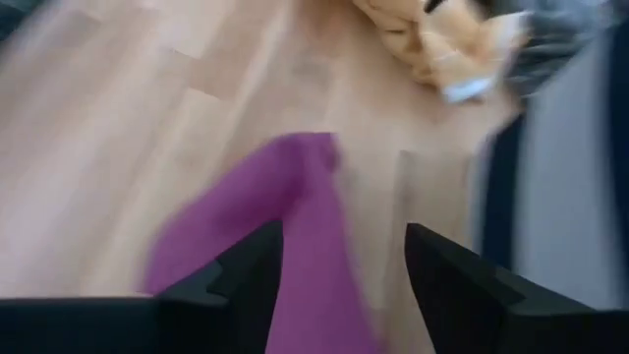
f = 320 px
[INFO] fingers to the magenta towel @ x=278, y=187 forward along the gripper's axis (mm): 154
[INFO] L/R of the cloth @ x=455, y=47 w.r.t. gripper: right
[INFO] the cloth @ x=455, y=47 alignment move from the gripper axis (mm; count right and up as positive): [138, 67]
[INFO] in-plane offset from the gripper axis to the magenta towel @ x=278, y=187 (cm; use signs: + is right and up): [-4, -5]
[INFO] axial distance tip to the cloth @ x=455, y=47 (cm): 27
